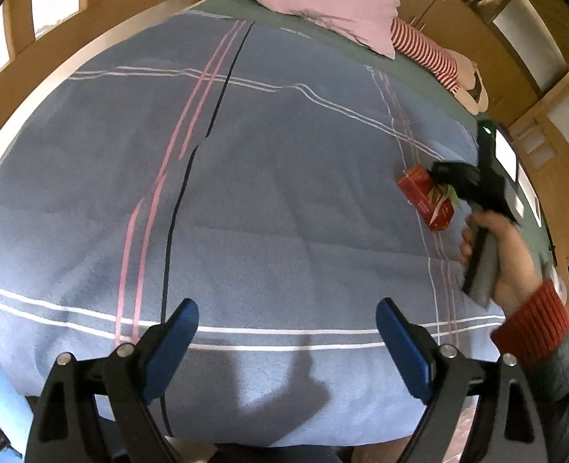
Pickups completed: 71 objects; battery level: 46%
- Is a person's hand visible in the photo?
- Yes, a person's hand can be seen on the right side.
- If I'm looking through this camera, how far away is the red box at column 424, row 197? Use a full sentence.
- Looking through the camera, the red box at column 424, row 197 is about 10.9 inches away.
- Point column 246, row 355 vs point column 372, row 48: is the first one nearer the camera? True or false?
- True.
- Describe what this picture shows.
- A gripper's black jaws are in front of a bed with a striped grey-blue cover, while a hand holds a blurry black device near a small red item.
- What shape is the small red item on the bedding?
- Roughly rectangular
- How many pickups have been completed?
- 71 objects
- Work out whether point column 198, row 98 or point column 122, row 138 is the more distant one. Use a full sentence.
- Comparing how far point column 198, row 98 and point column 122, row 138 are from the camera, the farther is point column 198, row 98.
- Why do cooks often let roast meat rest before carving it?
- Resting helps the meat keep more of its juices when it is cut.
